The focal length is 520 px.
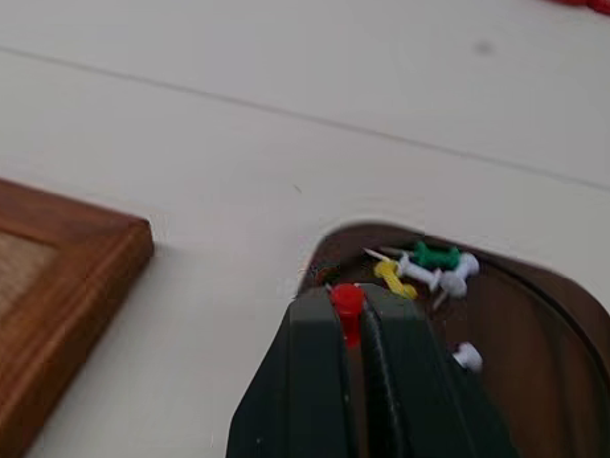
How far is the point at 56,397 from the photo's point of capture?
123 mm

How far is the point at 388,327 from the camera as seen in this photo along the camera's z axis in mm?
75

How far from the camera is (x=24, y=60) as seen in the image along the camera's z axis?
23.1 cm

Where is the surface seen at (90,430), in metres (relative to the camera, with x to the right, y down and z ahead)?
(-0.051, 0.048, 0.120)

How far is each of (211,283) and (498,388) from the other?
8.6cm

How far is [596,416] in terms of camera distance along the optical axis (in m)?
0.13

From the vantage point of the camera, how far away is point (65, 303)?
0.423ft

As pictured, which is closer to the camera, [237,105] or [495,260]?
[495,260]

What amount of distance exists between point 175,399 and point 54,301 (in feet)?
0.13

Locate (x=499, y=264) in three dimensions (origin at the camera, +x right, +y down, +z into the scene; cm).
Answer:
(6.1, 1.1, 16.5)

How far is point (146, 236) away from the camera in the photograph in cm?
15.3

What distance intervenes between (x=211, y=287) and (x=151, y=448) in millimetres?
50

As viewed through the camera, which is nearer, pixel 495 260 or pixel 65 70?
pixel 495 260

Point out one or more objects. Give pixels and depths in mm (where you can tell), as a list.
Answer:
- red pushpin [347,298]: 90 mm
- tray [536,375]

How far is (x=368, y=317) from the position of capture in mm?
82

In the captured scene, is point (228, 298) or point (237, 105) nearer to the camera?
point (228, 298)

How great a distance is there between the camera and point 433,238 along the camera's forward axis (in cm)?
16.7
